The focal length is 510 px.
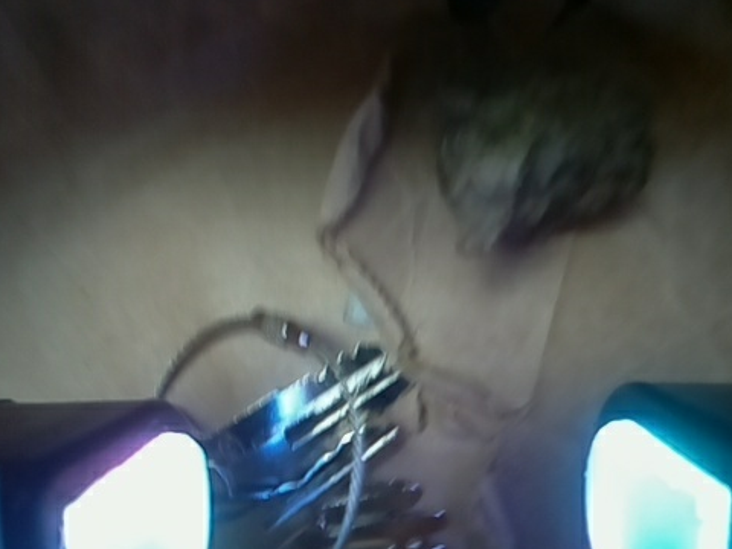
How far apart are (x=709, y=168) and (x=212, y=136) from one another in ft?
0.314

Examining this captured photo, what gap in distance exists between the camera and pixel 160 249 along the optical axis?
0.101 metres

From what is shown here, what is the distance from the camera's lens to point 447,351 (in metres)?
0.093

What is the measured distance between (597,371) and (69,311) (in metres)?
0.102

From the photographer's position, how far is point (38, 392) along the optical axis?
3.79 inches

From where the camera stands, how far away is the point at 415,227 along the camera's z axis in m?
0.097

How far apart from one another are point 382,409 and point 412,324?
1.6 cm

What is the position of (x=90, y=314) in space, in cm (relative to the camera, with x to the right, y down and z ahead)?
(-5.5, 0.8, 9.9)

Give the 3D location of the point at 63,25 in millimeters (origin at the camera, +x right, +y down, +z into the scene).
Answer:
(-59, -48, 92)

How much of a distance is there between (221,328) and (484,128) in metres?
0.061

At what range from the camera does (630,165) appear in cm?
7.4

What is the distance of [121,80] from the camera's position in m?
0.100

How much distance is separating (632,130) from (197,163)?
0.081m

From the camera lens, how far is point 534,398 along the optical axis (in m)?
0.090

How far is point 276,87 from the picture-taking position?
0.342 ft

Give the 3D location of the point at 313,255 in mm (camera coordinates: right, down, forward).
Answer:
(-10, -4, 99)

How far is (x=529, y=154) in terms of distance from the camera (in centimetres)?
6.9
